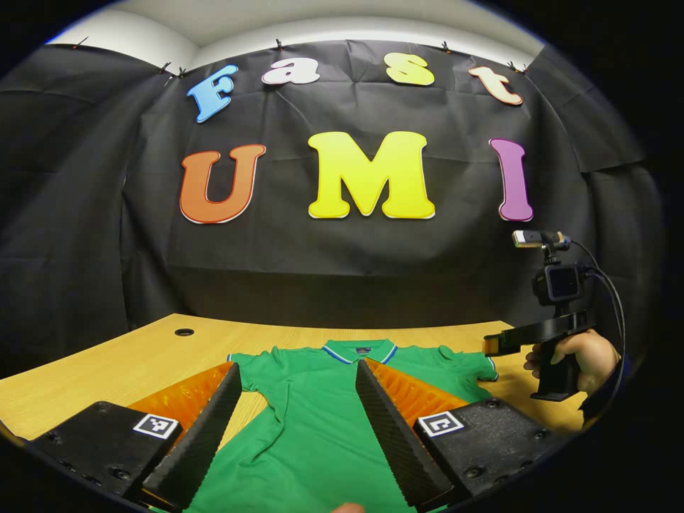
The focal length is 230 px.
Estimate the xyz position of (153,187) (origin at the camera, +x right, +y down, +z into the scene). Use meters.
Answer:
(-0.618, -0.277, 0.539)

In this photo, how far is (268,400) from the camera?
0.260 metres

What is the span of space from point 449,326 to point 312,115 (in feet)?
2.784

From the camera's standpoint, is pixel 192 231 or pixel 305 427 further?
pixel 192 231

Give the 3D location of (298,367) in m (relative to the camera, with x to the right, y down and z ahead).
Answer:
(-0.075, 0.240, 0.383)

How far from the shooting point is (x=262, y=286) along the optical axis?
60.4 cm

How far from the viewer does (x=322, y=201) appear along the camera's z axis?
59.7cm

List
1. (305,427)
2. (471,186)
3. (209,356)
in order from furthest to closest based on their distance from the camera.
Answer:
(471,186) > (209,356) > (305,427)

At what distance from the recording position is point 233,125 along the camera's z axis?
0.595 meters

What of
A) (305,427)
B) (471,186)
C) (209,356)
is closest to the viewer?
(305,427)

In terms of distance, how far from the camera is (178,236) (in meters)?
0.578

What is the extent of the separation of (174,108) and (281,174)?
0.620 m

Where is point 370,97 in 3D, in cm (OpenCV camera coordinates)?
(12.2, -58.2, 56.8)

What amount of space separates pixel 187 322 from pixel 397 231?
0.672 meters

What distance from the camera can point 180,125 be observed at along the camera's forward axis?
1.823ft

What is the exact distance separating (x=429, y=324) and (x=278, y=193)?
61.6 cm

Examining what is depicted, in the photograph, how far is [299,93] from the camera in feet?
1.912

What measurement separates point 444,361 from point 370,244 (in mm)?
373

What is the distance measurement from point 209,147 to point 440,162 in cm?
72.7

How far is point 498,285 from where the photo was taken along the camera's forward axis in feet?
1.941

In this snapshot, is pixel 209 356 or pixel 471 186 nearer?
pixel 209 356

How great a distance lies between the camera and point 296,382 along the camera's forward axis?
12.77 inches
